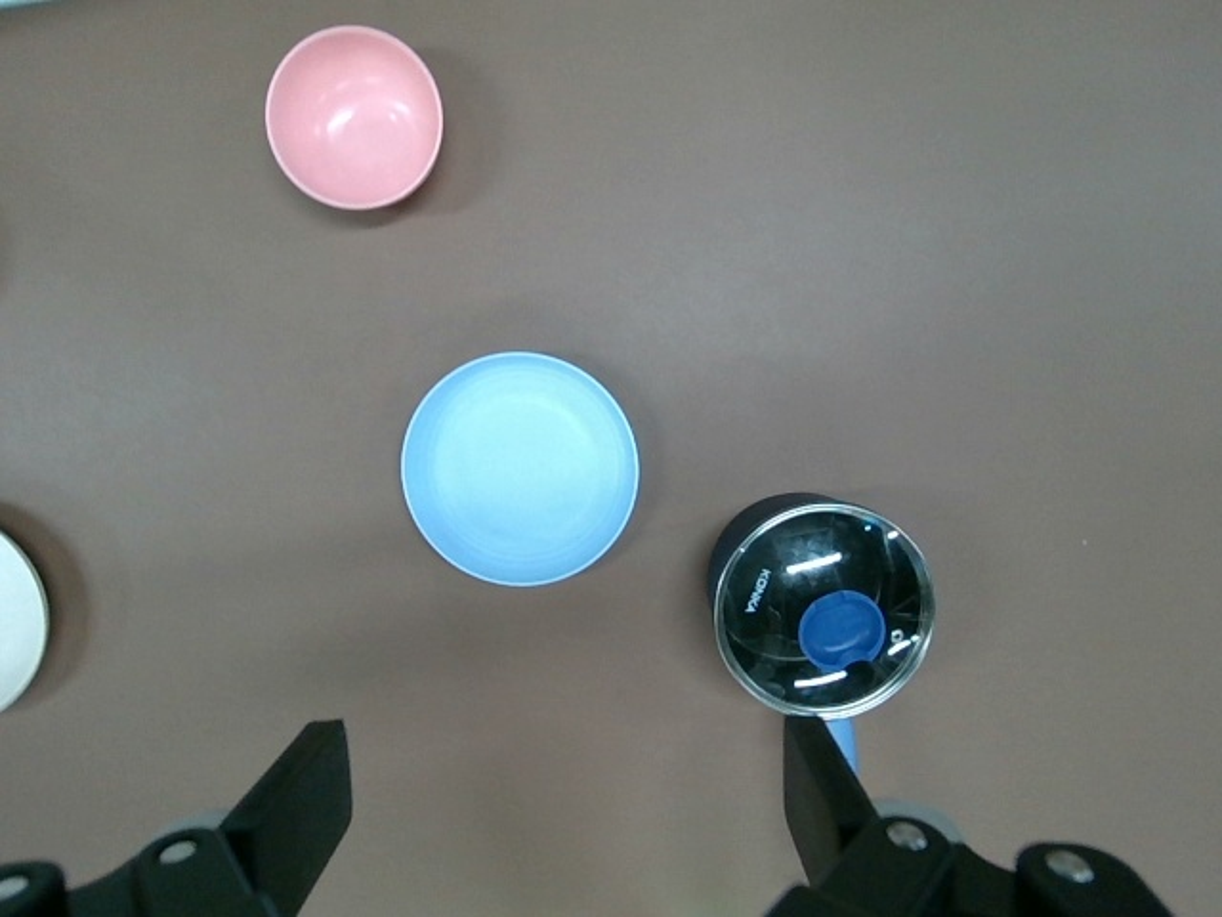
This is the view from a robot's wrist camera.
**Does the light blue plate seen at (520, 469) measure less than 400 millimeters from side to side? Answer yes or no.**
yes

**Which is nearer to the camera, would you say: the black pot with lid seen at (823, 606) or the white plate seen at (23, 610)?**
the black pot with lid

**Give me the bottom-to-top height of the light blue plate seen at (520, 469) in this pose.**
23 millimeters

